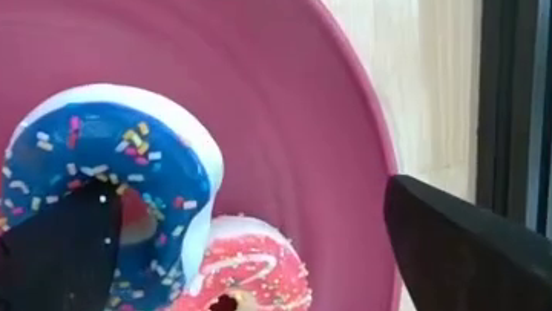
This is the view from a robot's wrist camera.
Determine whether the pink donut at (236,290) or the blue sprinkled donut at (151,175) is closer to the camera. The blue sprinkled donut
Depth comparison between the surface at (137,94) and the surface at (364,293): which is farther? The surface at (364,293)
farther from camera: the surface at (74,17) than the surface at (279,209)? No
i need the depth for the surface at (503,201) 8.3 inches
